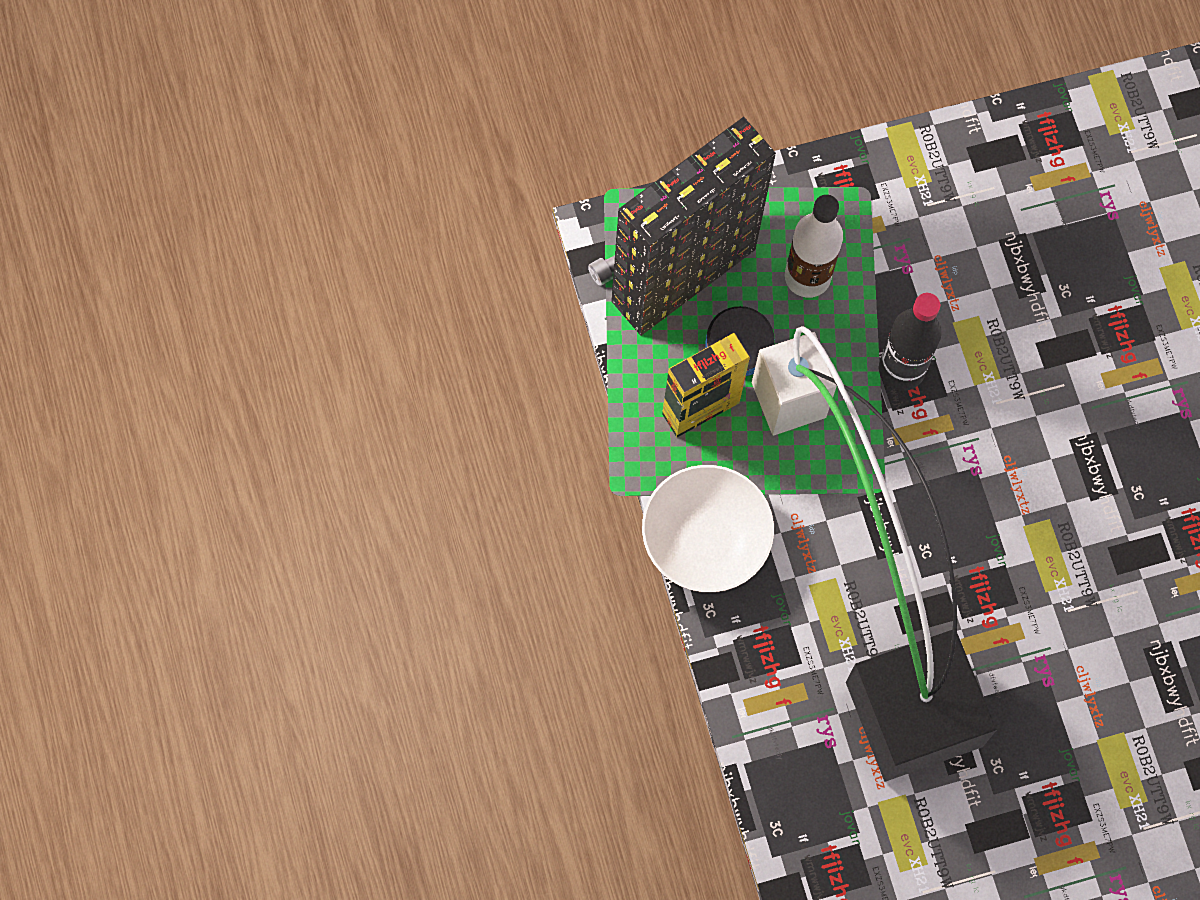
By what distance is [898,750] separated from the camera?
123.04 inches

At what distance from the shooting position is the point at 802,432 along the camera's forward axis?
3353 millimetres

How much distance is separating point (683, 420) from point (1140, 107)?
2.497 feet

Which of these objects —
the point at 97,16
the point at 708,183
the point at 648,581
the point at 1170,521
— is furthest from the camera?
the point at 97,16

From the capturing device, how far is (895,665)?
10.353 feet

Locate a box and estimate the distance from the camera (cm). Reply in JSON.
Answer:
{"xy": [691, 225], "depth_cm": 313.7}

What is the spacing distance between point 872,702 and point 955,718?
99mm

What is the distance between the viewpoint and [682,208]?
10.188 feet

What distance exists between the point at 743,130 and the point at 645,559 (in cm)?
123.2

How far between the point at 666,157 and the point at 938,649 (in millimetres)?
1498

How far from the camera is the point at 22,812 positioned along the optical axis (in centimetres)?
409.4

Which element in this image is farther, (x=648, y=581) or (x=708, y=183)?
(x=648, y=581)

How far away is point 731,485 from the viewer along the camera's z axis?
330.0 centimetres

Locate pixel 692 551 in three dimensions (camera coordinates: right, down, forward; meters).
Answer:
(0.114, 0.125, 3.301)

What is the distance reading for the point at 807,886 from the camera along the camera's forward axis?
10.448 feet

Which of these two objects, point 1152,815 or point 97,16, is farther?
point 97,16

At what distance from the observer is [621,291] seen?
130.94 inches

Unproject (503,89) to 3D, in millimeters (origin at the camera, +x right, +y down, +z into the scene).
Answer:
(-162, -604, 4473)
